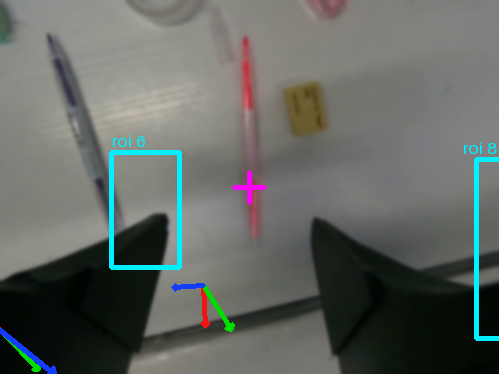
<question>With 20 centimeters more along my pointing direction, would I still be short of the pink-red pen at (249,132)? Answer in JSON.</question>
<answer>{"value": false}</answer>
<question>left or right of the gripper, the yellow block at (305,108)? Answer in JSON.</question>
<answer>{"value": "right"}</answer>
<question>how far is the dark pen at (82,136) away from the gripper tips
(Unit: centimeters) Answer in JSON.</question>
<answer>{"value_cm": 13.0}</answer>
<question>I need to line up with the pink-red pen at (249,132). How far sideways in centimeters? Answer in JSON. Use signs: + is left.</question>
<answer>{"left_cm": -0.5}</answer>
